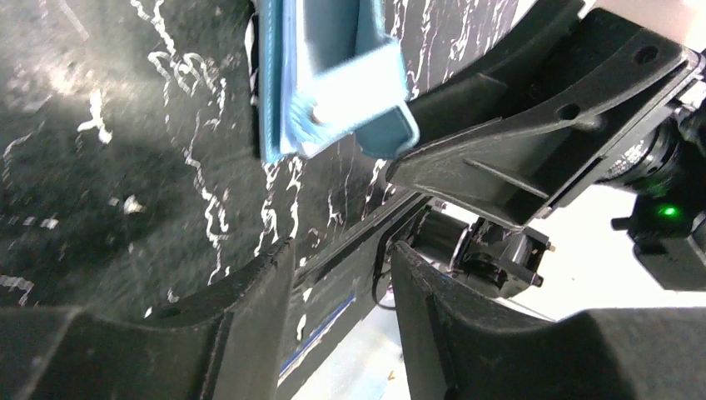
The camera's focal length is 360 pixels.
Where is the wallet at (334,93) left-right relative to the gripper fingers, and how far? left 0.2 centimeters
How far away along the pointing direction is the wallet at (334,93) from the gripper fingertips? 3.6 centimeters
